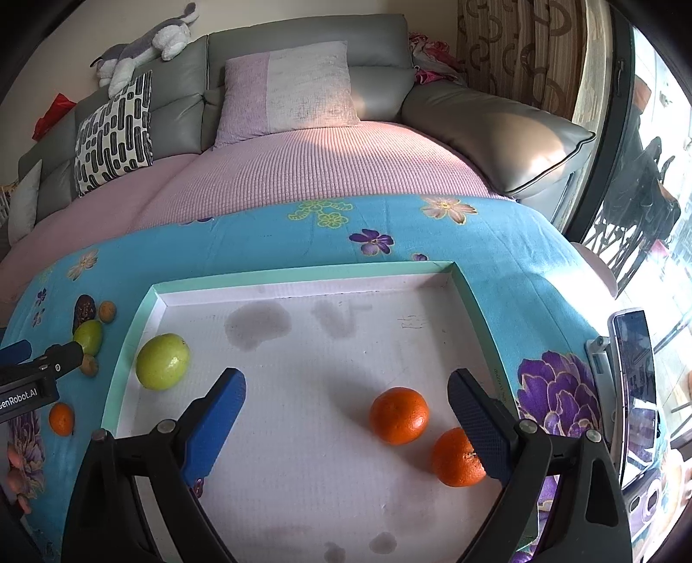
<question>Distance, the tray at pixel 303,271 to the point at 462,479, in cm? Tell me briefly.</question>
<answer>About 19 cm.</answer>
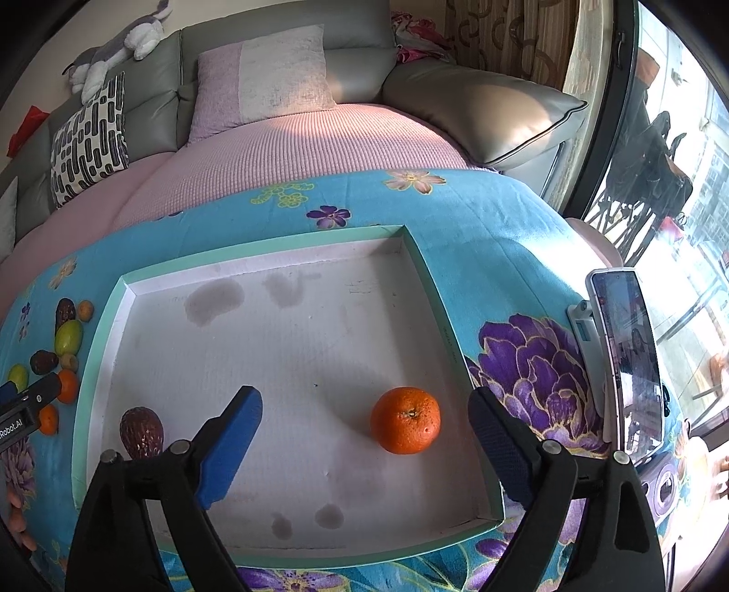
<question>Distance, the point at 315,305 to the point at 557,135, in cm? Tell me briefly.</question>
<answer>About 55 cm.</answer>
